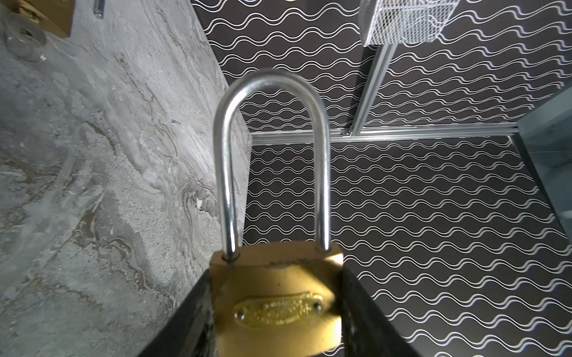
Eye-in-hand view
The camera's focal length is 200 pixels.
Using top-left origin pixel coordinates, which of the brass padlock near (275, 283) or the glossy steel shackle near (267, 78) has the minimum vertical coordinate? Return JSON. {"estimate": "the glossy steel shackle"}
When a scanner sweeps this picture from top to bottom, does it reach the brass padlock near (275, 283) earlier than the glossy steel shackle near (267, 78)? Return JSON. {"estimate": "no"}
